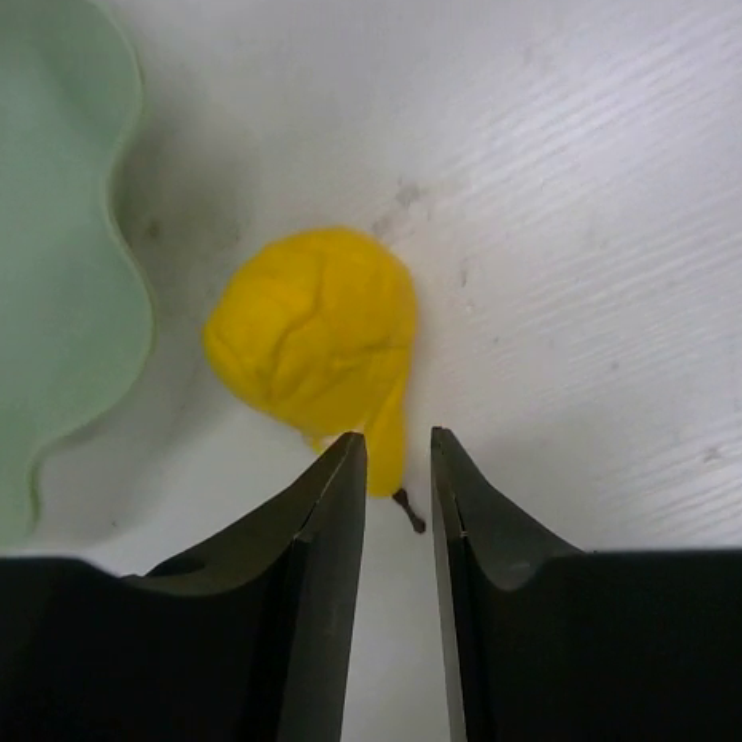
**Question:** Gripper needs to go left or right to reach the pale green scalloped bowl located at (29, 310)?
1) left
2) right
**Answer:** 1) left

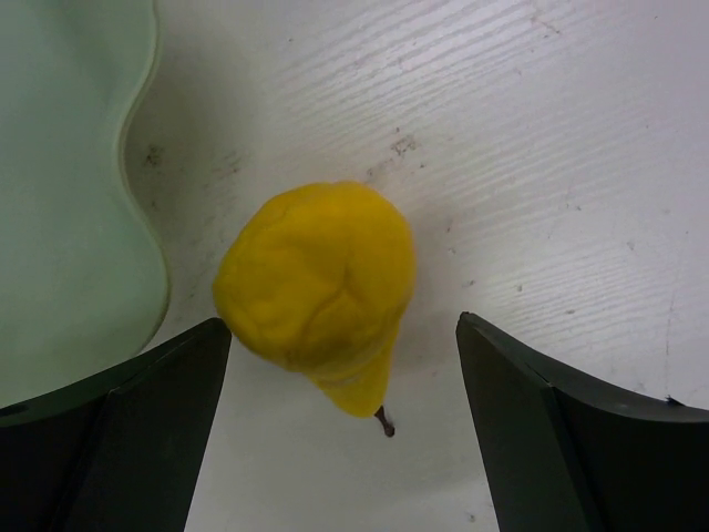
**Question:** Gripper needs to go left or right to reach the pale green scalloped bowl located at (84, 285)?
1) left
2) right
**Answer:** 1) left

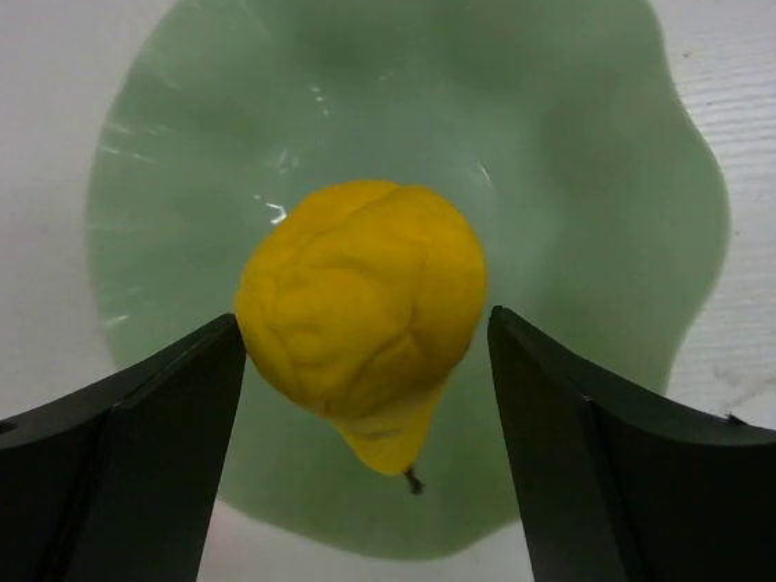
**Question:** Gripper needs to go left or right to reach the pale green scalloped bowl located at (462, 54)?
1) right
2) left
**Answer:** 1) right

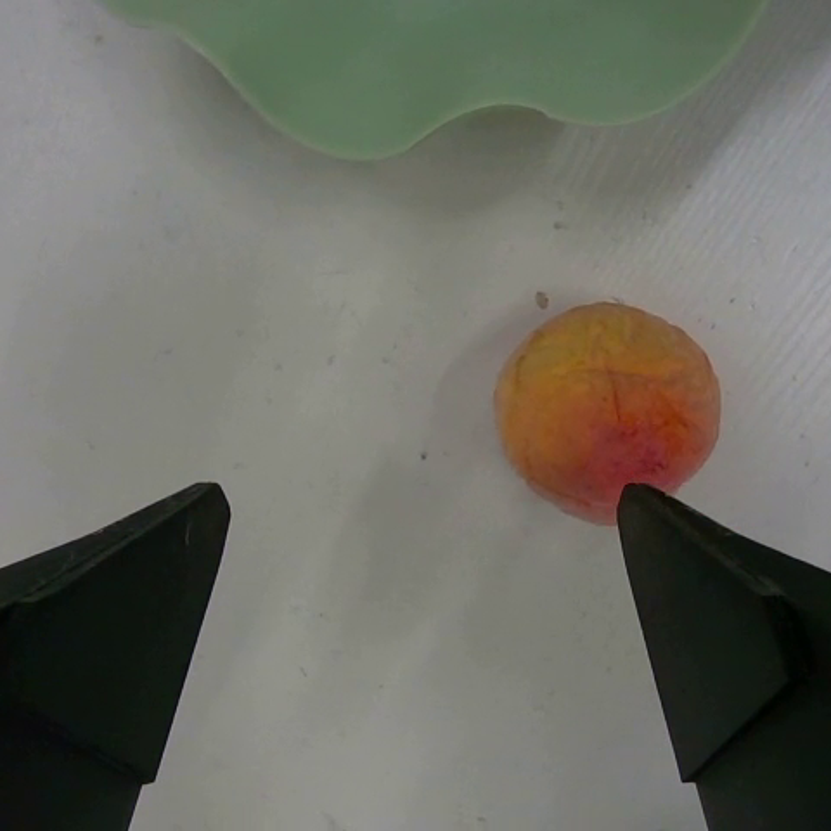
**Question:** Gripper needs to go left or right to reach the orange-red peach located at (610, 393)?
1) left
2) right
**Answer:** 2) right

